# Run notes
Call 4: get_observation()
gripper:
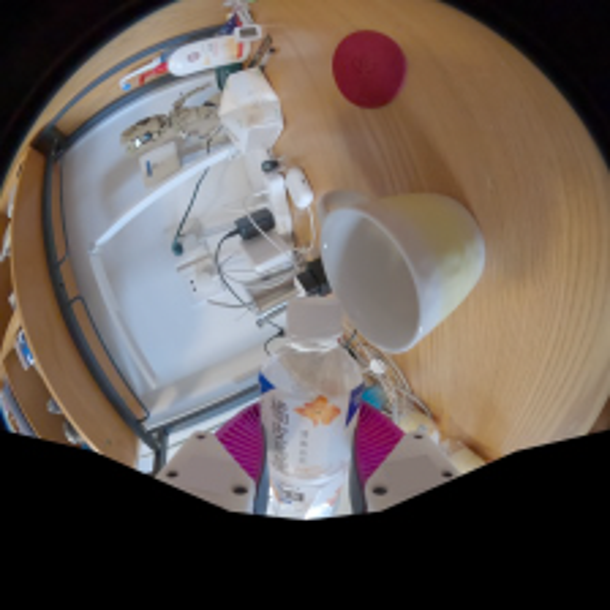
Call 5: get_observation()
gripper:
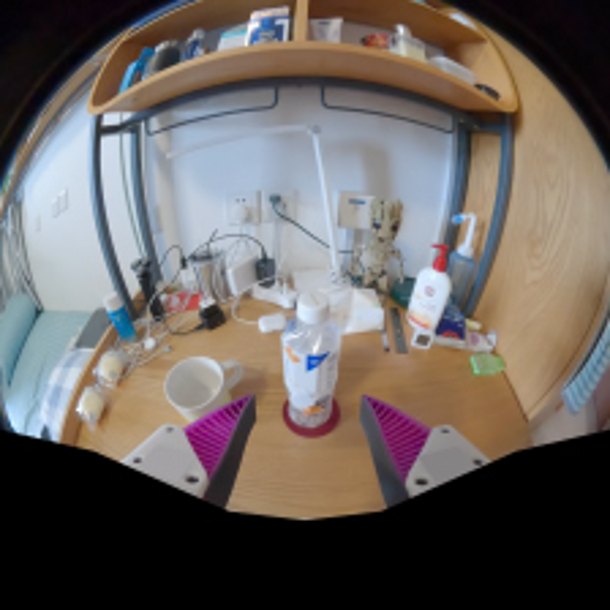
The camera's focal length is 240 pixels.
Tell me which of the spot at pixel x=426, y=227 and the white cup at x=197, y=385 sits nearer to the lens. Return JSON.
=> {"answer": "white cup at x=197, y=385"}
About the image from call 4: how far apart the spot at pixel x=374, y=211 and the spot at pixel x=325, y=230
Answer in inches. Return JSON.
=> {"answer_in": 1.8}
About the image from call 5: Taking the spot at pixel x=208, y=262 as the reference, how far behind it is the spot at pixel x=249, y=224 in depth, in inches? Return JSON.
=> {"answer_in": 3.4}
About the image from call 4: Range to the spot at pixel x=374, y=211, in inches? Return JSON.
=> {"answer_in": 4.2}
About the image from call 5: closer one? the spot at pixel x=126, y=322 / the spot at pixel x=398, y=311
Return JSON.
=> {"answer": "spot at pixel x=126, y=322"}
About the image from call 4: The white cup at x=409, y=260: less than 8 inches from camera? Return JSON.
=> {"answer": true}
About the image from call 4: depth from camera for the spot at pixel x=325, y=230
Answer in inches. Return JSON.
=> {"answer_in": 5.8}
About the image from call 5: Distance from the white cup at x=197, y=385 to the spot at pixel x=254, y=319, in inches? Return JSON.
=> {"answer_in": 8.3}
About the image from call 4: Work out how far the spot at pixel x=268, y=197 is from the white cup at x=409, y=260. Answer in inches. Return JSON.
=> {"answer_in": 13.4}
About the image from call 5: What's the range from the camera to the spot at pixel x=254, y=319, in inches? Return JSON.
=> {"answer_in": 20.0}
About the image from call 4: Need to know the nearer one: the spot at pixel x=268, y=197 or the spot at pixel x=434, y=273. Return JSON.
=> {"answer": "spot at pixel x=434, y=273"}
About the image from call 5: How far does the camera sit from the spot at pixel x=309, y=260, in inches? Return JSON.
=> {"answer_in": 24.9}
